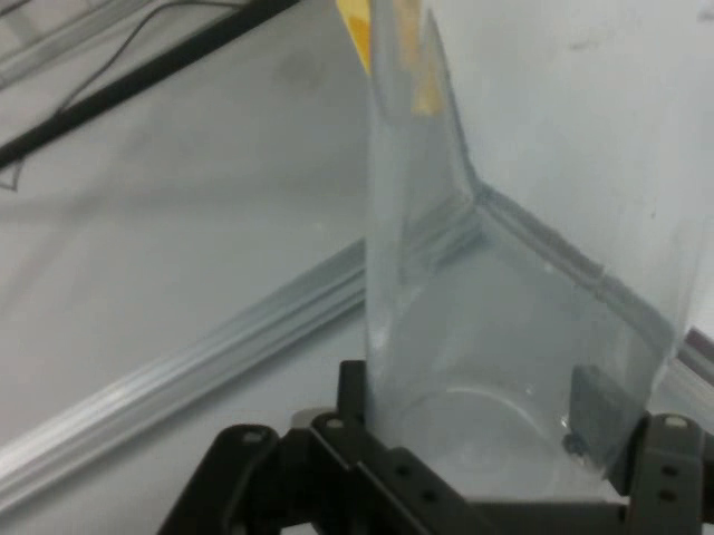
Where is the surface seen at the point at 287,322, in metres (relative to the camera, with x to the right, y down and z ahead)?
(-0.102, 0.081, 0.977)

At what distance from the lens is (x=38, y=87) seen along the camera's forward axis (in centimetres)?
302.2

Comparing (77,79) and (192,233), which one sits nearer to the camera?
(192,233)

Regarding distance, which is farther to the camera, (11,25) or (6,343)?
(11,25)

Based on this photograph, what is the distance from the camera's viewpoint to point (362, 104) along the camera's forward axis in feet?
5.037

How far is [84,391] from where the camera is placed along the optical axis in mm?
1149

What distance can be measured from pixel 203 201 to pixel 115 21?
7.502ft

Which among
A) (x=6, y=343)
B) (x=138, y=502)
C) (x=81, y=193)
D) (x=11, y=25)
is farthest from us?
(x=11, y=25)

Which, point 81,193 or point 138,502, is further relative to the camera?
point 81,193

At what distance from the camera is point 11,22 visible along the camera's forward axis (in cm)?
352.5

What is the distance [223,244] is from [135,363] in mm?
294

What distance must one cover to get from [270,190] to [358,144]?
0.681 feet

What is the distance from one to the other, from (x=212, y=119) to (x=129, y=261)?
22.31 inches

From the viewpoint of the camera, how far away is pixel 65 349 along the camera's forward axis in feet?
4.162

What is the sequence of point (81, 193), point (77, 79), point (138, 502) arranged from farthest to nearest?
1. point (77, 79)
2. point (81, 193)
3. point (138, 502)

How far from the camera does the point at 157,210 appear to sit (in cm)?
154.8

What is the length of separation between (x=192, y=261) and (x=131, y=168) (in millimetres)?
594

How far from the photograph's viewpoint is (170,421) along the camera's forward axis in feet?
3.181

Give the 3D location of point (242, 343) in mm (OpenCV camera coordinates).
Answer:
(-165, 111, 971)

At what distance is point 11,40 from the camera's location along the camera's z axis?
356.2 cm

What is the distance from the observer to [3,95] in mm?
3170

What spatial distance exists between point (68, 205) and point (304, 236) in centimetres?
83.7

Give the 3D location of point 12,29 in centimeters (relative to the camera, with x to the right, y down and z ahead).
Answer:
(-179.4, -124.0, 354.0)
